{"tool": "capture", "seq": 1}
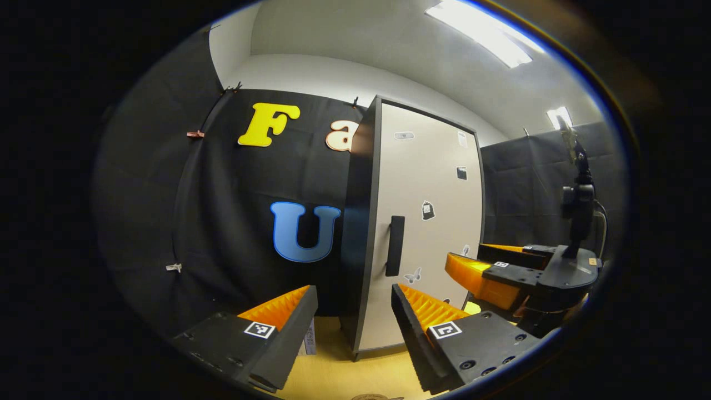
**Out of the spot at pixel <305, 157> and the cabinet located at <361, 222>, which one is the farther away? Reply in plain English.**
From the camera's viewpoint, the farther of the spot at pixel <305, 157> and the cabinet located at <361, 222> is the spot at pixel <305, 157>.

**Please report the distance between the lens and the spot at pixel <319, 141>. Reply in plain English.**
The range from the camera to the spot at pixel <319, 141> is 0.844 m.

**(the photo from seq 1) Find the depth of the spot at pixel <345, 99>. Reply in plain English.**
Seen from the camera, the spot at pixel <345, 99> lies at a depth of 0.961 m.

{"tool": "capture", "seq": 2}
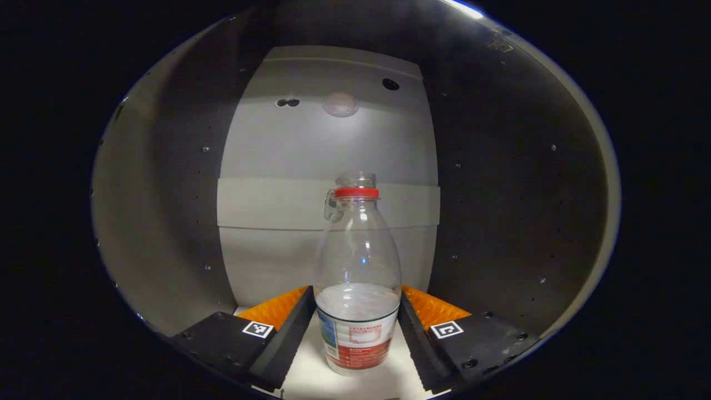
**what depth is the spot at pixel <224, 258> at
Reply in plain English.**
In this image, the depth of the spot at pixel <224, 258> is roughly 0.209 m.

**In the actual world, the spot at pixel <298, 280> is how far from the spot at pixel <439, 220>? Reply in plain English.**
The spot at pixel <439, 220> lies at a distance from the spot at pixel <298, 280> of about 0.268 m.

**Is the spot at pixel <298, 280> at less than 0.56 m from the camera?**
Yes.

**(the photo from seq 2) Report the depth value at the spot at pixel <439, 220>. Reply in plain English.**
The camera is separated from the spot at pixel <439, 220> by 0.297 m.

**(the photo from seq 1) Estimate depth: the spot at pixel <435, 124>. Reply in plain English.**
The picture puts the spot at pixel <435, 124> at a depth of 0.440 m.

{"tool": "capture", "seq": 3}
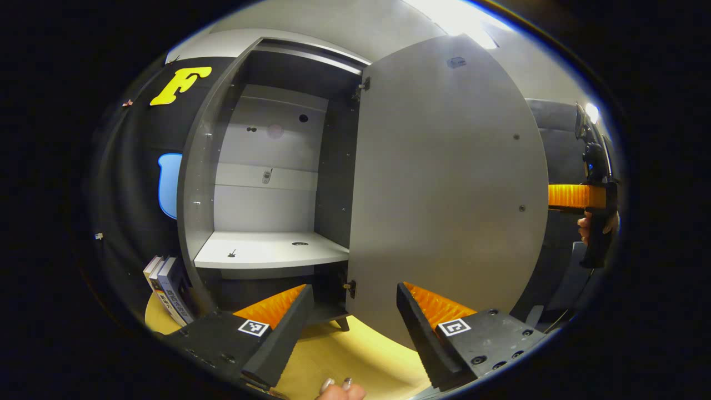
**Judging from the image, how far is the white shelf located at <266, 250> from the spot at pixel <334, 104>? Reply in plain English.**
The Euclidean distance from the white shelf located at <266, 250> to the spot at pixel <334, 104> measures 0.604 m.

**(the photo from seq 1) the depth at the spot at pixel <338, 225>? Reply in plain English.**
The spot at pixel <338, 225> is at a depth of 0.823 m.

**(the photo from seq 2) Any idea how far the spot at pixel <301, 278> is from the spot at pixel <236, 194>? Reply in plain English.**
From the spot at pixel <301, 278> to the spot at pixel <236, 194> it is 0.172 m.

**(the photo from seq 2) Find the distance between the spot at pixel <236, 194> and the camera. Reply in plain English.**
The camera is separated from the spot at pixel <236, 194> by 0.216 m.

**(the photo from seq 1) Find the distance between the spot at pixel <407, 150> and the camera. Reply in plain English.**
The scene depth at the spot at pixel <407, 150> is 0.404 m.

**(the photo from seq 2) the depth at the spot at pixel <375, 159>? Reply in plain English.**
The estimated depth of the spot at pixel <375, 159> from the camera is 0.268 m.

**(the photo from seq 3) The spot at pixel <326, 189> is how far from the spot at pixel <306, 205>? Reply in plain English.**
The segment joining the spot at pixel <306, 205> and the spot at pixel <326, 189> has a length of 0.129 m.

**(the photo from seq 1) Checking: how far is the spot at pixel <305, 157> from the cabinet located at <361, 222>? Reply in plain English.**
From the spot at pixel <305, 157> to the cabinet located at <361, 222> it is 0.553 m.

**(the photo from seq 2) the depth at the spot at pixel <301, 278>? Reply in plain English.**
Along the camera's viewing axis, the spot at pixel <301, 278> is 0.241 m out.

